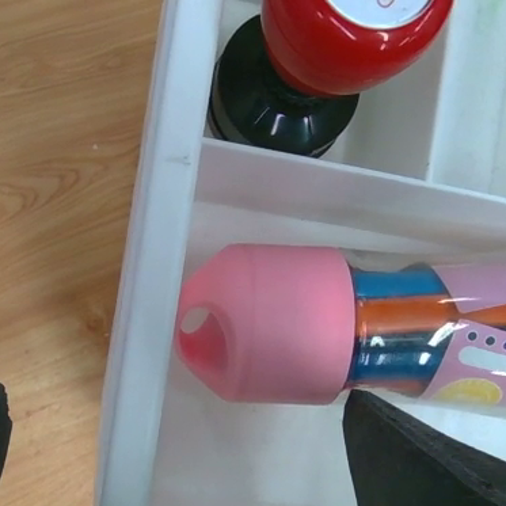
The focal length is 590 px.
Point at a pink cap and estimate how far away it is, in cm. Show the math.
Position in the image: (269, 352)
Edges: (262, 400), (268, 246)
Size in the image = √((268 - 262)² + (400 - 246)²) = 154 px
Real size ≈ 4.0 cm
Depth = focal length × real size / size in the image = 590 × 4.0 / 154 = 15.3 cm
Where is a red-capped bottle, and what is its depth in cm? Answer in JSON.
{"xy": [320, 48], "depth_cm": 14.0}
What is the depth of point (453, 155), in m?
0.18
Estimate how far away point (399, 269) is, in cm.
15.8
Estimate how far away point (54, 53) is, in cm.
36.7
